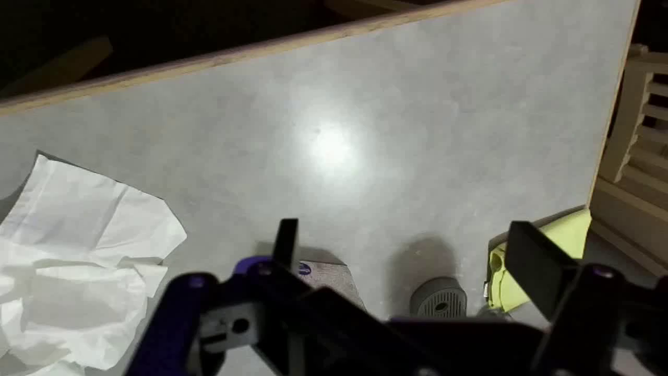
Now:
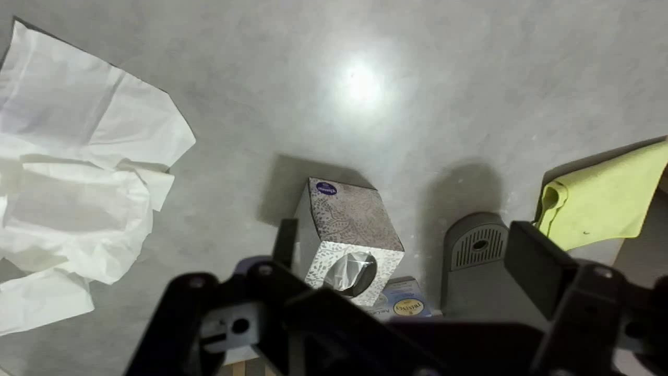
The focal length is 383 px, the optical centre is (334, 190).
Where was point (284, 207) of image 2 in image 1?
hidden
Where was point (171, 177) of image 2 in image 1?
[164, 268]
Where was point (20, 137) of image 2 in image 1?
[35, 246]
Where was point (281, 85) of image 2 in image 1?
[259, 188]
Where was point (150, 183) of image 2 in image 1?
[146, 275]
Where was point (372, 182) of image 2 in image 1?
[342, 259]
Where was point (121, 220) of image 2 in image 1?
[121, 312]
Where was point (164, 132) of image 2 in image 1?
[159, 232]
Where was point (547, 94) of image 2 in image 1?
[480, 180]
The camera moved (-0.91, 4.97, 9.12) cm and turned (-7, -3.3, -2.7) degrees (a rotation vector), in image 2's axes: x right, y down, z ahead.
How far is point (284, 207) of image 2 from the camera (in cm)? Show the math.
Match in image 1: hidden, so can't triangulate
Depth by eye ≈ 57.1 cm
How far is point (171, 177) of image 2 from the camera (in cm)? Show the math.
Match in image 1: (164, 268)
Lens distortion: small
Corrected for the turn = (164, 268) rotated by (7, 3.3, 2.7) degrees = (190, 212)
Shift in y = 212 − 177 = 35 px
Pixels from centre = 212 − 190 = 22 px
Depth = (focal length × move down − pixels from centre × move ahead) / shift = (383 × 4.97 − 22 × 9.12) / 35 = (1903.51 − 200.64) / 35 = 1702.87 / 35 = 48.7 cm
